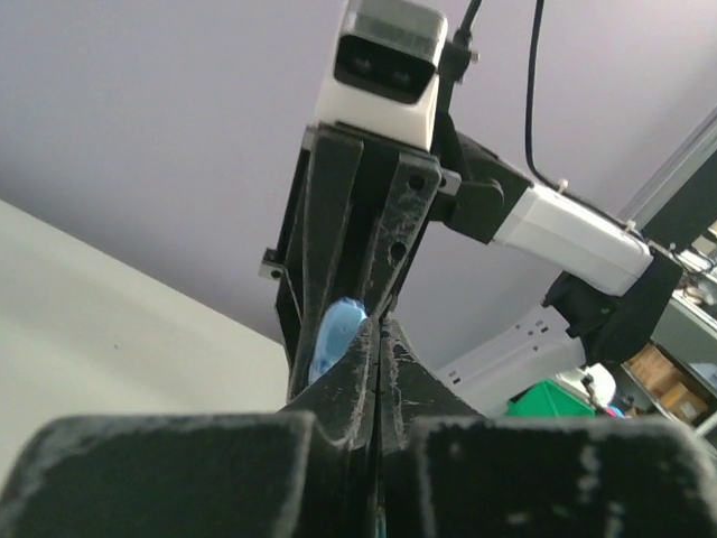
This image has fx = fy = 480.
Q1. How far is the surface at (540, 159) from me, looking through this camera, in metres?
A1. 0.71 m

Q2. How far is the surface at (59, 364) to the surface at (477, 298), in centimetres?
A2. 59 cm

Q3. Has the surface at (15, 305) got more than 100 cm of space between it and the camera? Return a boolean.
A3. False

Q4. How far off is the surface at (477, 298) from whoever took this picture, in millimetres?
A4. 809 mm

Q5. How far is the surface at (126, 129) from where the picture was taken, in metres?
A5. 0.67 m

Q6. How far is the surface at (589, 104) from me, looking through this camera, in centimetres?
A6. 68 cm

